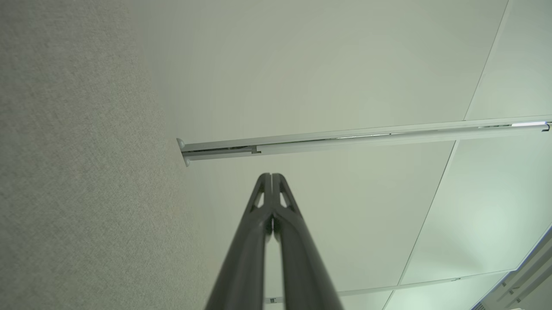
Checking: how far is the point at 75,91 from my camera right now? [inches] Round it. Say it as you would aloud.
seven inches
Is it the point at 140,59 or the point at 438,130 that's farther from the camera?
the point at 438,130
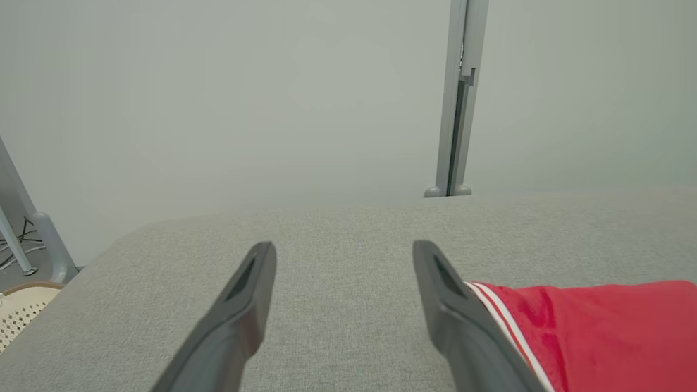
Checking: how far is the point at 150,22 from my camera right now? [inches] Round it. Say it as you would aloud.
twenty-six inches
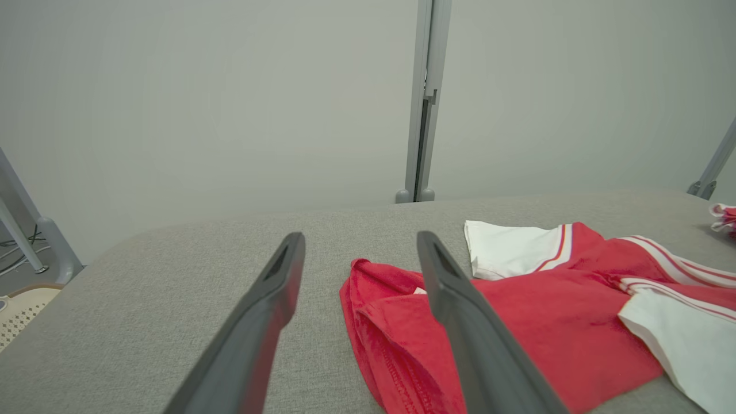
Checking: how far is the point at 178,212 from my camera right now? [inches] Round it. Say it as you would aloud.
twenty-nine inches
